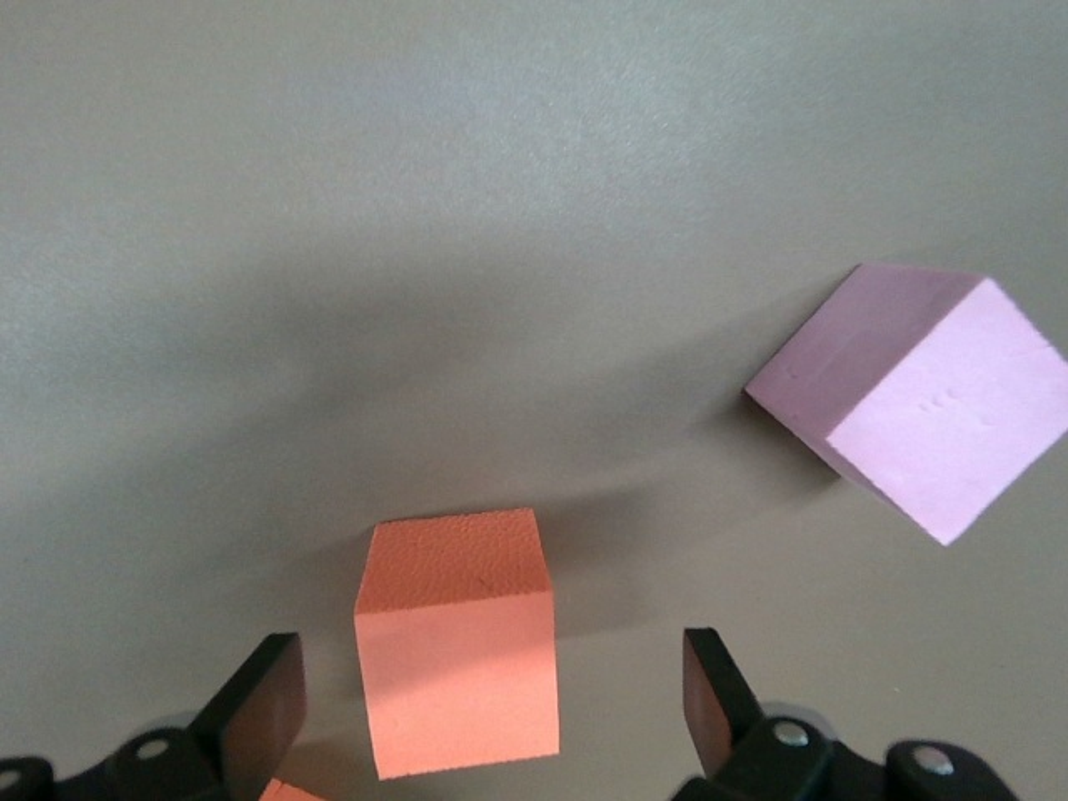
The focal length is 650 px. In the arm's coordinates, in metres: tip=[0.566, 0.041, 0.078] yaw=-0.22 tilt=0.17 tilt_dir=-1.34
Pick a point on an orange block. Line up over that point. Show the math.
Orange block: at (458, 643)
Where the gripper would land: (489, 501)
Error right in the image ~ -0.011 m
Error up in the image ~ -0.024 m
Image right, in the arm's axes = (cos(yaw), sin(yaw)) = (cos(-0.22), sin(-0.22)) = (0.976, -0.218)
Image up, in the arm's axes = (-sin(yaw), cos(yaw)) = (0.218, 0.976)
Move = error right * image right + error up * image up = -0.011 * (0.976, -0.218) + (-0.024) * (0.218, 0.976) = (-0.016, -0.021) m
New position = tip + move = (0.566, 0.041) + (-0.016, -0.021) = (0.550, 0.020) m
Distance to move = sqrt((-0.016)**2 + (-0.021)**2) = 0.026 m
Lined up before moving (within 0.02 m)? 0.026 >= 0.02, so no
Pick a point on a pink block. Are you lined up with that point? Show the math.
Pink block: at (916, 396)
Where the gripper would land: (489, 501)
Error right in the image ~ 0.123 m
Error up in the image ~ 0.053 m
Image right, in the arm's axes = (cos(yaw), sin(yaw)) = (cos(-0.22), sin(-0.22)) = (0.976, -0.218)
Image up, in the arm's axes = (-sin(yaw), cos(yaw)) = (0.218, 0.976)
Move = error right * image right + error up * image up = 0.123 * (0.976, -0.218) + 0.053 * (0.218, 0.976) = (0.132, 0.025) m
New position = tip + move = (0.566, 0.041) + (0.132, 0.025) = (0.698, 0.066) m
Distance to move = sqrt(0.132**2 + 0.025**2) = 0.134 m
Lined up (within 0.02 m)? 0.134 >= 0.02, so no
